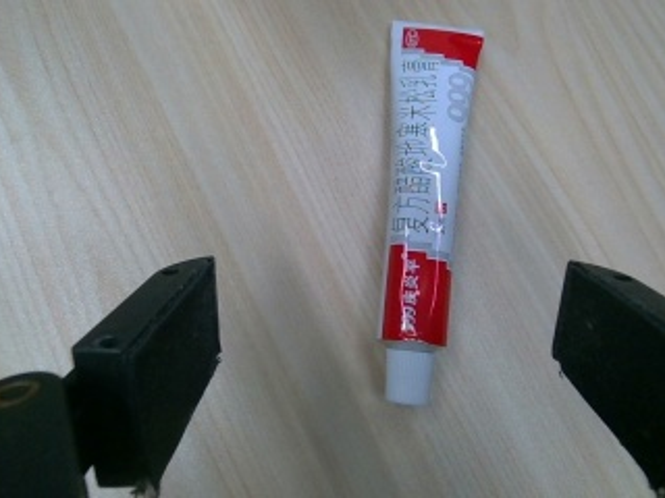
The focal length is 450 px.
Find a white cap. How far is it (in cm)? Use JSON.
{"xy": [408, 364], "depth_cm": 13.5}
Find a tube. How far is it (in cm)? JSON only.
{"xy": [435, 50], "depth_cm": 15.9}
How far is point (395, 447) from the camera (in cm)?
14.7
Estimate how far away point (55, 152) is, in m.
0.14
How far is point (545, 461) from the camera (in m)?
0.15
